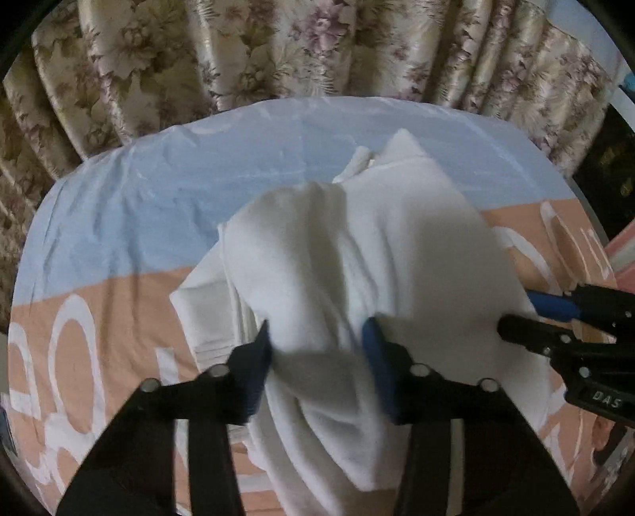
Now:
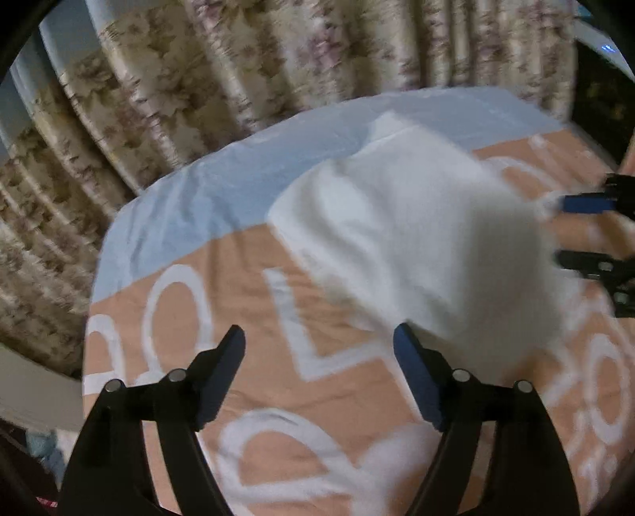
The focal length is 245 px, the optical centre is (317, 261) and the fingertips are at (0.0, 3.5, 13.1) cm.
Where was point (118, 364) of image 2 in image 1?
[34, 392]
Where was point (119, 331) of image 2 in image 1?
[31, 354]
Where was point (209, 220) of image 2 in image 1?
[112, 246]
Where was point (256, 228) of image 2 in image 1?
[157, 277]
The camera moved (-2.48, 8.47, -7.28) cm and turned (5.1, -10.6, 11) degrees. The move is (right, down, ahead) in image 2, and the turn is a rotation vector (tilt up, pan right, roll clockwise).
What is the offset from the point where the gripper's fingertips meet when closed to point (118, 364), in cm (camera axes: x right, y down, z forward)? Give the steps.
In image 1: (34, 392)
Lens distortion: too large to triangulate
Depth by eye ≈ 19.1 cm
Right of the camera ≈ -22.7 cm
Down from the camera ≈ 11.9 cm
From the fingertips = (right, down, depth) - fingertips = (-22.7, 11.9, 19.1) - (0.0, 3.5, 13.1) = (-22.7, 8.4, 6.0) cm
Would the fingertips close on that exact spot? no
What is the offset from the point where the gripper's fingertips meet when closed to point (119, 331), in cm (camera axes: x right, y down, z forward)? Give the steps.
In image 1: (31, 354)
Lens distortion: too large to triangulate
Depth by eye ≈ 21.7 cm
Right of the camera ≈ -24.3 cm
Down from the camera ≈ 8.7 cm
From the fingertips = (right, down, depth) - fingertips = (-24.3, 8.7, 21.7) - (0.0, 3.5, 13.1) = (-24.3, 5.2, 8.6) cm
Would the fingertips close on that exact spot? no
